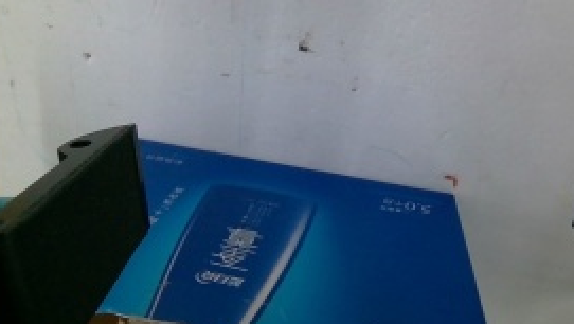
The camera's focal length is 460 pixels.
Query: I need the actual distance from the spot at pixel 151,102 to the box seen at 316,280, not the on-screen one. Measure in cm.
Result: 18.5
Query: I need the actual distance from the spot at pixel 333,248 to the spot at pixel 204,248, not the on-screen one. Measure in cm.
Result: 6.7
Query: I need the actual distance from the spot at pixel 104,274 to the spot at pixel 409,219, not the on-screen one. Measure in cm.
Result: 22.1
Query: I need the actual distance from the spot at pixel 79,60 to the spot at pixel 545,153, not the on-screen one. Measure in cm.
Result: 32.6
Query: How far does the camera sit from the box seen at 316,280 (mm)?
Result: 223
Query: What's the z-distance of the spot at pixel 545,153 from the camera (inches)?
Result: 11.5
